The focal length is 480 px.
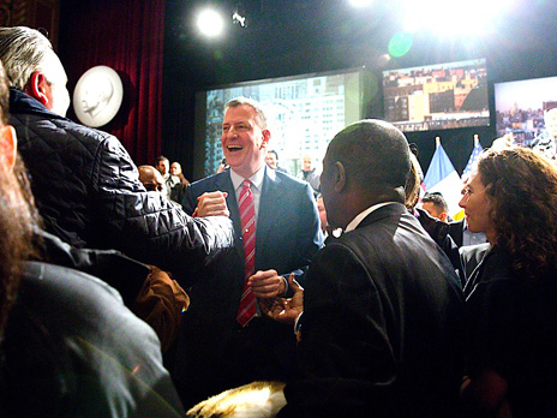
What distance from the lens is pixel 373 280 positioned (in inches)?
39.1

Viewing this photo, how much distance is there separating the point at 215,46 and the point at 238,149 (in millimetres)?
5961

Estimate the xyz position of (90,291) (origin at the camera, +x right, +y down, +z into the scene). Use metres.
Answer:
(-0.24, 0.10, 0.60)

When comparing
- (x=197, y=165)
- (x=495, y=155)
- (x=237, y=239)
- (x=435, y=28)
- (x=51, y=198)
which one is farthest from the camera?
(x=197, y=165)

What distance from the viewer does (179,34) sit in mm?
7171

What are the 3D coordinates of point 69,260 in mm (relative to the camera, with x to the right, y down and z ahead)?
(-295, 72, 672)

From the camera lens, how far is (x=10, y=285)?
53 cm

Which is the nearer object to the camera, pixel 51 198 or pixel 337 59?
pixel 51 198

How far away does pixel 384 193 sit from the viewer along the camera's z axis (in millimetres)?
1218

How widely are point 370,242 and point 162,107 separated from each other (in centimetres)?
687

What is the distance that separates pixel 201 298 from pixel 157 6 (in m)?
6.08

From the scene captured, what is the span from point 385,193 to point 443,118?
233 inches

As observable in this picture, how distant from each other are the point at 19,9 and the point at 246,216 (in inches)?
236

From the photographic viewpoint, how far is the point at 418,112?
6.76 m

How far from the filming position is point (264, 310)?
1.78m

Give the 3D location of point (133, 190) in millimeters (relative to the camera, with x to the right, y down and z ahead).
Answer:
(-360, -46, 1189)

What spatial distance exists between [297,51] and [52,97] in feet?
20.9

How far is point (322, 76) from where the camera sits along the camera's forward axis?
696cm

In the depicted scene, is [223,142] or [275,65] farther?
[275,65]

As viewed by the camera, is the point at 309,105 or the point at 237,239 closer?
the point at 237,239

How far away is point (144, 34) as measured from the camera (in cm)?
705

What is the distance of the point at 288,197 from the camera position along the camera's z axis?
2.16m

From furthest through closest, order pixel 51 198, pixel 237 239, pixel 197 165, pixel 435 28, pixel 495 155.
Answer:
pixel 197 165 → pixel 435 28 → pixel 237 239 → pixel 495 155 → pixel 51 198
